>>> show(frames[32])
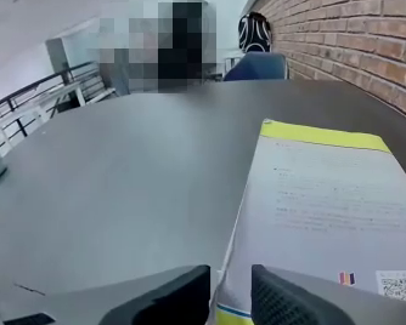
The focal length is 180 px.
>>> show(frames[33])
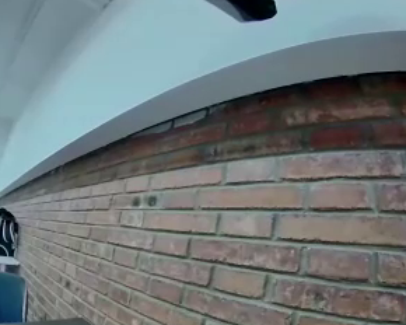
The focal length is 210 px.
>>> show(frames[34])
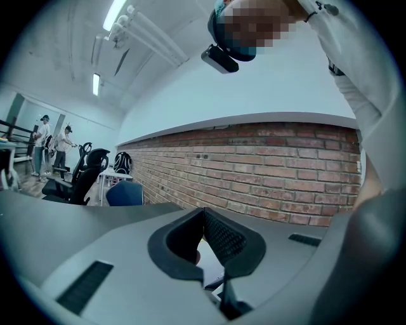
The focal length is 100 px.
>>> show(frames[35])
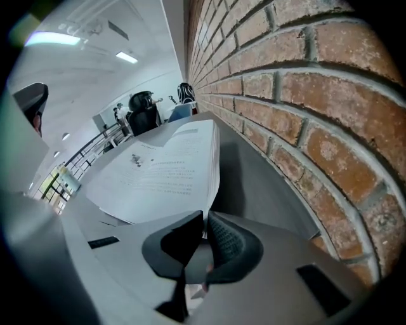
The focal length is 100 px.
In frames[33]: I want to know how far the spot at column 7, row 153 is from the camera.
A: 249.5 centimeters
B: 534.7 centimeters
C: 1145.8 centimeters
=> A
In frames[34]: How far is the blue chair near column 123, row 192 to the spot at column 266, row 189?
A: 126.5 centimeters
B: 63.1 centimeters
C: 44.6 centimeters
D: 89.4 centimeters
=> A
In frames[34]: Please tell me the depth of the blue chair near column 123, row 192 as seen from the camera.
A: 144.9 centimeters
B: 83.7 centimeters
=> B
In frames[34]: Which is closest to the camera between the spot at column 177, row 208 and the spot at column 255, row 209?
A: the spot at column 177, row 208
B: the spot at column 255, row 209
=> B
